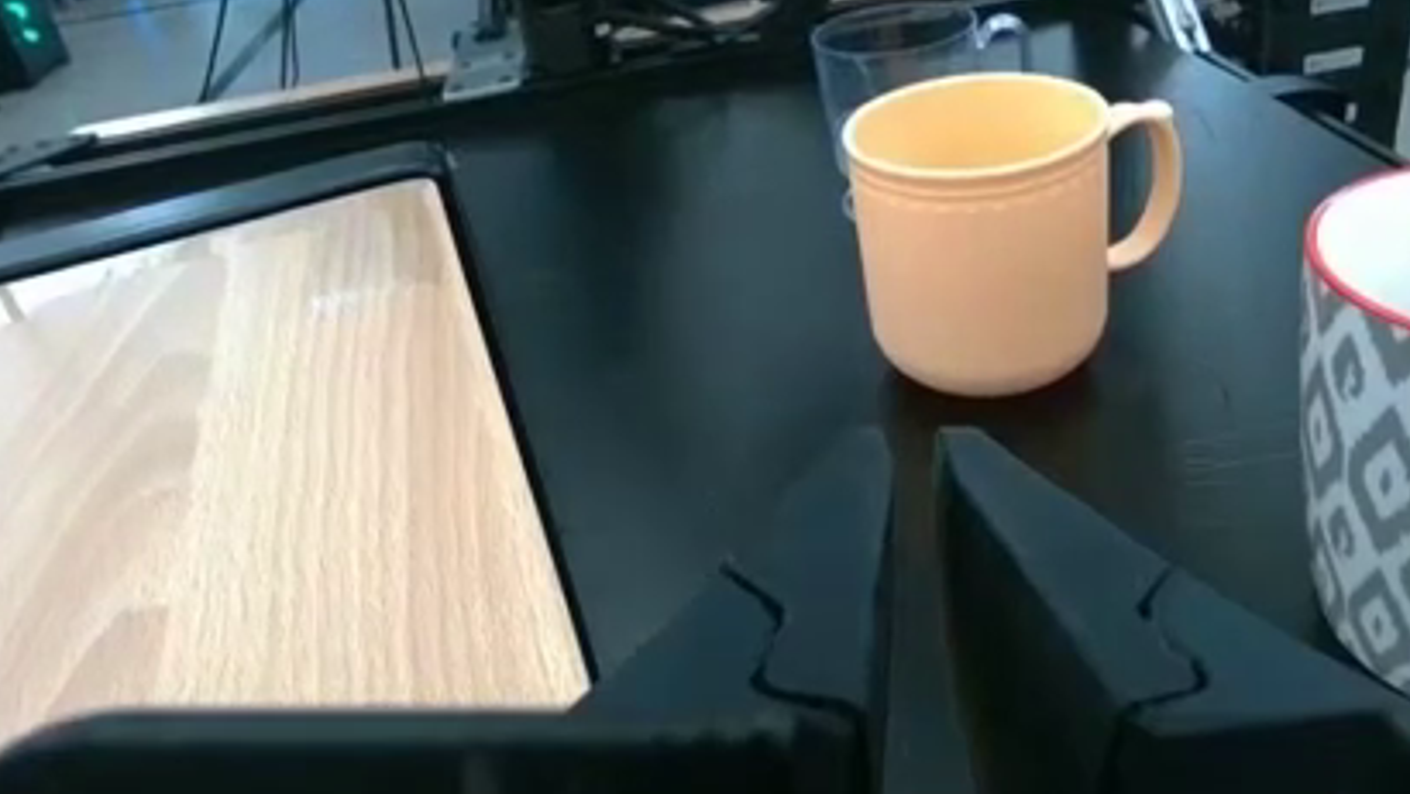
Measured across, the mug near (995,228) comes to 115 mm.
Seen from the camera, the handle near (1150,115) lies at a depth of 369 mm.
